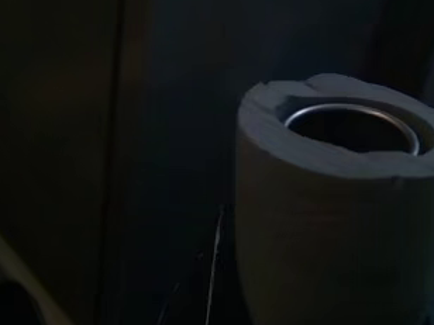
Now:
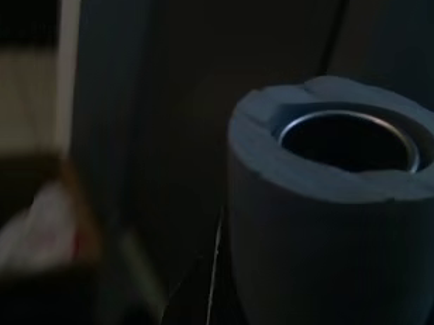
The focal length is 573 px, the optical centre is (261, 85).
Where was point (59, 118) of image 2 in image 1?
out of view
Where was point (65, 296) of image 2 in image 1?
out of view
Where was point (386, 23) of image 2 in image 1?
out of view
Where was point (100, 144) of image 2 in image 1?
out of view
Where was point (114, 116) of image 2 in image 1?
out of view
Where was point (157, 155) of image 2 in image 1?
out of view
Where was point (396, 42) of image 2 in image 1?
out of view
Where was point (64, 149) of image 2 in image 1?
out of view
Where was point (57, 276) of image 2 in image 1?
out of view
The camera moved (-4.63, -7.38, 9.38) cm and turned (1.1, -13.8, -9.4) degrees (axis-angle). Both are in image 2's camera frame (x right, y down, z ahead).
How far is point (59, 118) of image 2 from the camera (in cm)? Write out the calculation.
Same point in image 1: out of view, so can't triangulate
Estimated depth ≈ 105.2 cm
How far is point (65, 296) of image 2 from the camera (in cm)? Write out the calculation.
Same point in image 1: out of view, so can't triangulate
Estimated depth ≈ 83.9 cm
